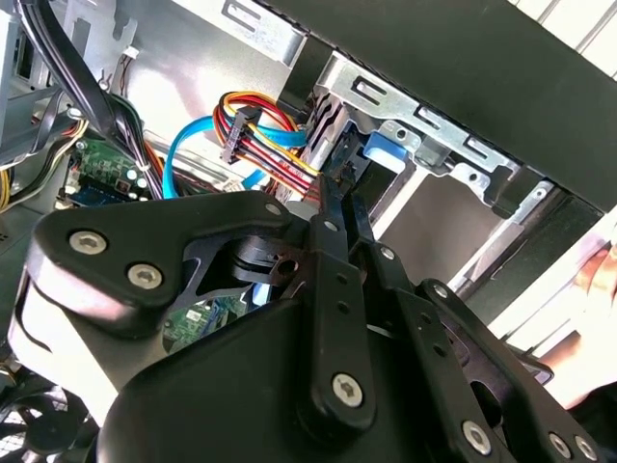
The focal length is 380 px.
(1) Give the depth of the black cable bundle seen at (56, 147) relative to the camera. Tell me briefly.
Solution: It's about 29.0 cm away.
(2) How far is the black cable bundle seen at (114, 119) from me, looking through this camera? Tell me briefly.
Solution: Looks like 20.0 cm.
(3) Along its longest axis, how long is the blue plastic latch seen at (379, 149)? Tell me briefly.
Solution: It comes to about 1.7 cm.
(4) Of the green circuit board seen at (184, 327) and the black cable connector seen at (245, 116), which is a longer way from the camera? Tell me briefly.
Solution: The green circuit board.
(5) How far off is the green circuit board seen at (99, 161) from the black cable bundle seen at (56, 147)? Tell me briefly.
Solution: They're about 3.1 cm apart.
